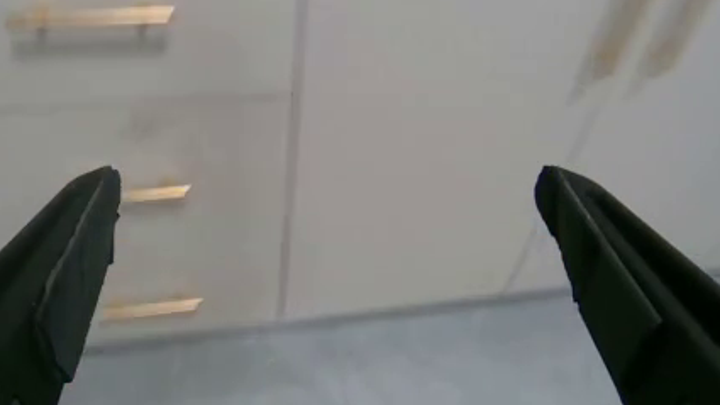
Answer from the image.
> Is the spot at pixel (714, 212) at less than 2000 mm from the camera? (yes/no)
Yes
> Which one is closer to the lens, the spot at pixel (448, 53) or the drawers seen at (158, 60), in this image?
That would be the drawers seen at (158, 60).
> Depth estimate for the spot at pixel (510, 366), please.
Approximately 1029 mm.
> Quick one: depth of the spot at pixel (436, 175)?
821 mm from the camera.
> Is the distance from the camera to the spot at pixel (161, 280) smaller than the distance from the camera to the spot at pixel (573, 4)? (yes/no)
No
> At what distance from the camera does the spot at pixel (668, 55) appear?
About 781 mm.
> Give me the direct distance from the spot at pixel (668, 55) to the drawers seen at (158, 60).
Somewhere around 658 mm.
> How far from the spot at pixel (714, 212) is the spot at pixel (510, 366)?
Close to 487 mm.
